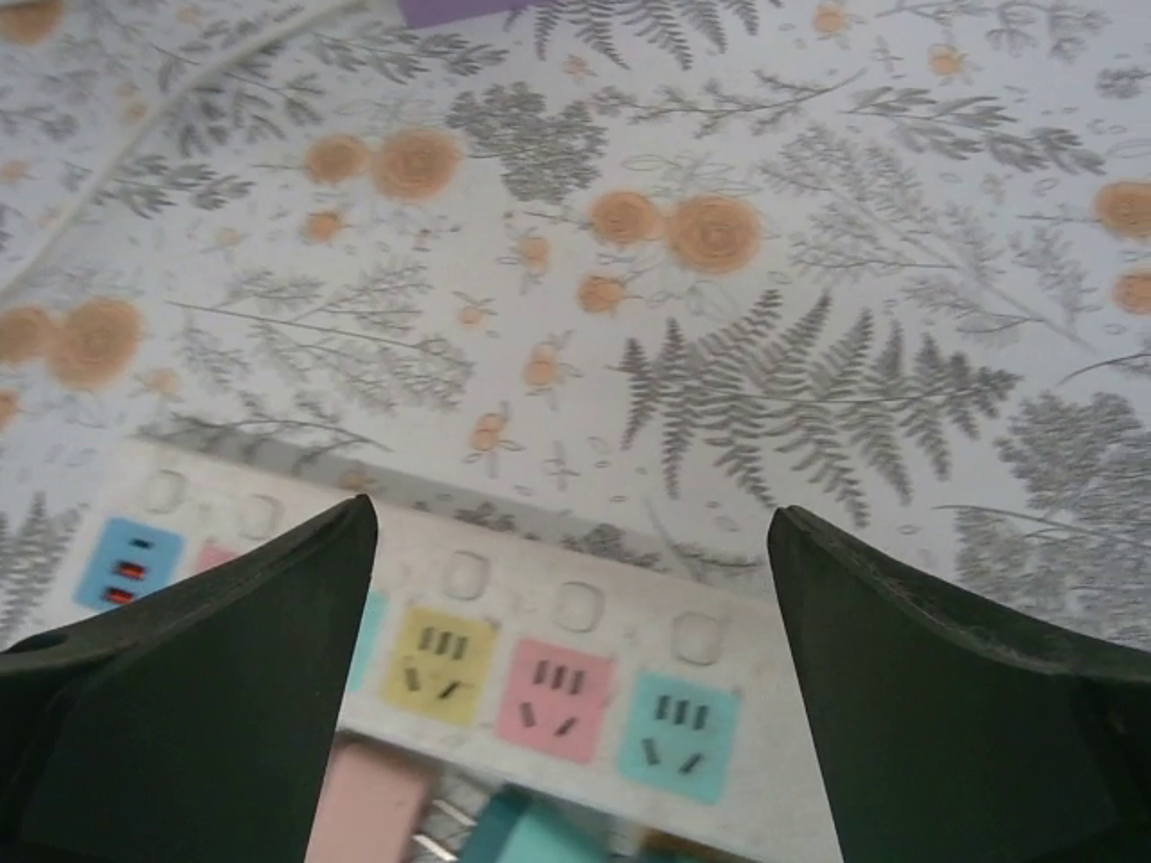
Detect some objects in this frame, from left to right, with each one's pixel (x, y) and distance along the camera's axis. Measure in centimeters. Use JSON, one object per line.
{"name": "pink plastic object", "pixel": [371, 802], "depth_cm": 23.5}
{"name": "pink plastic object", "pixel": [554, 702], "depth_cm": 23.5}
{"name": "white power strip", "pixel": [648, 698], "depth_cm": 23.2}
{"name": "teal plastic object", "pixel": [678, 738], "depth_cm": 22.8}

